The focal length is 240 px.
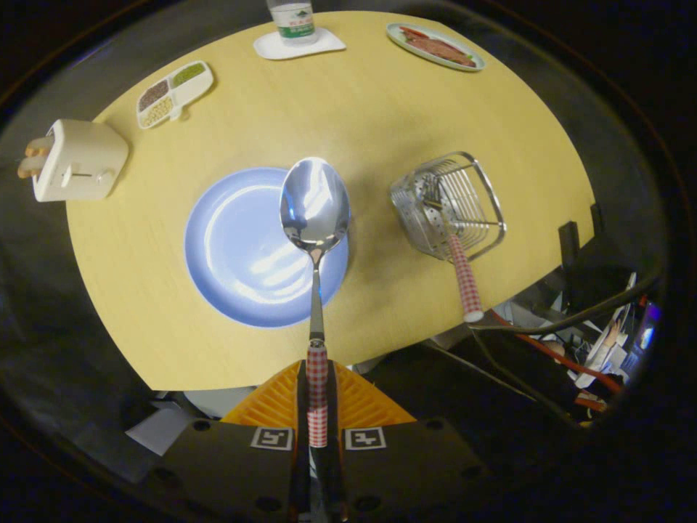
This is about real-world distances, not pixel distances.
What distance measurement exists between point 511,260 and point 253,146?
0.408 meters

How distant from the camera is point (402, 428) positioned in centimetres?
6.1

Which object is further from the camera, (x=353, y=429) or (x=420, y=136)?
(x=420, y=136)

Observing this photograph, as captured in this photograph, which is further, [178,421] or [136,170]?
[178,421]

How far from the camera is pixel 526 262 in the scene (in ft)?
0.987

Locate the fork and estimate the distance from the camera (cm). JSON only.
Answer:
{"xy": [465, 280], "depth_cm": 16.4}

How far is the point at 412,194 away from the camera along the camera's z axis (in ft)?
0.682

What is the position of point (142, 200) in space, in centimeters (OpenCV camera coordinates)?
(-32.1, -11.9, 26.0)

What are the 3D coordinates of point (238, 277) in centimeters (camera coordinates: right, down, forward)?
(-13.8, 2.2, 27.7)

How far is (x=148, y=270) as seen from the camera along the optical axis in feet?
0.912

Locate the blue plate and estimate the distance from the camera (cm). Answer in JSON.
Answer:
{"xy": [237, 254], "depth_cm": 27.4}

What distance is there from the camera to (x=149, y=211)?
10.39 inches

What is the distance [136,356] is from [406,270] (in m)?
0.546

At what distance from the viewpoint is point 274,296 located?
0.924ft

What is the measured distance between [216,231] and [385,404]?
283 millimetres

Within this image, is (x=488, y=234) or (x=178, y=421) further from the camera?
(x=178, y=421)

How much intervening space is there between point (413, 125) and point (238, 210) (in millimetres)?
267

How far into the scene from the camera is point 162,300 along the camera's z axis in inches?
11.27

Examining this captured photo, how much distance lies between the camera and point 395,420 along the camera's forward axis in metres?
0.073
